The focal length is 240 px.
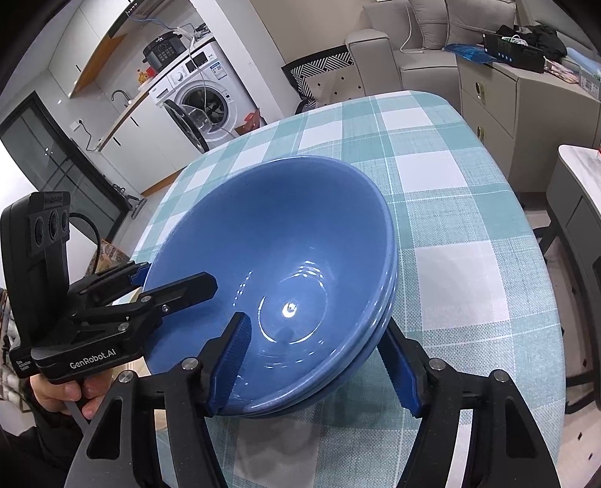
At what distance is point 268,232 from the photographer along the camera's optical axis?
0.193 m

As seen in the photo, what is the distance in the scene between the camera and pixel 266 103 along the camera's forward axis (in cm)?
124.1

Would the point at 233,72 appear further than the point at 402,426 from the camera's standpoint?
Yes

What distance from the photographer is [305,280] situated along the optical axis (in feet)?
0.593

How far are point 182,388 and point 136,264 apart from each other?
0.501 ft

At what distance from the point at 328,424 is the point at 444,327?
11.4 cm

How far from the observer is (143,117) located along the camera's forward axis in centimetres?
135.9

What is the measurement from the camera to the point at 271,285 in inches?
7.54

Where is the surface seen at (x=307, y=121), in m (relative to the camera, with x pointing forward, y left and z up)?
(0.437, -0.011, 0.251)

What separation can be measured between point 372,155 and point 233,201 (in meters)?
0.202

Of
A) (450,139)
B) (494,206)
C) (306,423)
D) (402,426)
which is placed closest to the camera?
(402,426)

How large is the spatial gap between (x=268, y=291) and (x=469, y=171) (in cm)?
25.2

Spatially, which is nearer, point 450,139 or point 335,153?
point 450,139

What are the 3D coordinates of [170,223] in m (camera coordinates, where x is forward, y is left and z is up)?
(0.429, 0.265, 0.046)

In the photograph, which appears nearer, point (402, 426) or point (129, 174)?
point (402, 426)

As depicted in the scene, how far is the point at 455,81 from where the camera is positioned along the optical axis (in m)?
0.670

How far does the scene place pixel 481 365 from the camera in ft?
0.372

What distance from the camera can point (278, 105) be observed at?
125.6cm

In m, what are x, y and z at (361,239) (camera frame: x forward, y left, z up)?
(0.135, -0.036, 0.003)

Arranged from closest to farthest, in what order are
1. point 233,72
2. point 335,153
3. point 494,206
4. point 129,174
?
point 494,206, point 335,153, point 233,72, point 129,174

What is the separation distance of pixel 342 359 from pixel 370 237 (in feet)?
0.235

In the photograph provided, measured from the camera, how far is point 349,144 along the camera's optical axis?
327 millimetres

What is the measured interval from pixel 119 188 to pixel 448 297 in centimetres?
276.4
